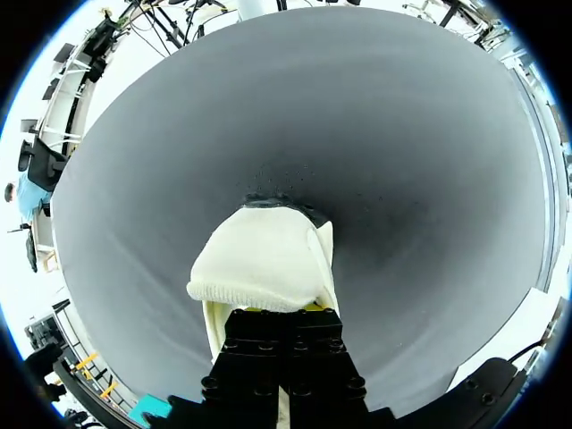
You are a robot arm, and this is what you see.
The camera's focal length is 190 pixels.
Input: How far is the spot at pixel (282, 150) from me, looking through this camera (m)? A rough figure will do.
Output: 0.16 m.
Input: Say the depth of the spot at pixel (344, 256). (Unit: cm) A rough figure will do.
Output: 16 cm.
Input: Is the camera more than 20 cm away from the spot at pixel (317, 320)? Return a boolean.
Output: False
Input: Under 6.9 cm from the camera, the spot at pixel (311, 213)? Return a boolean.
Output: False
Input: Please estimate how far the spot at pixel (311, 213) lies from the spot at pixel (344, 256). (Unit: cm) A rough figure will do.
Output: 5 cm.
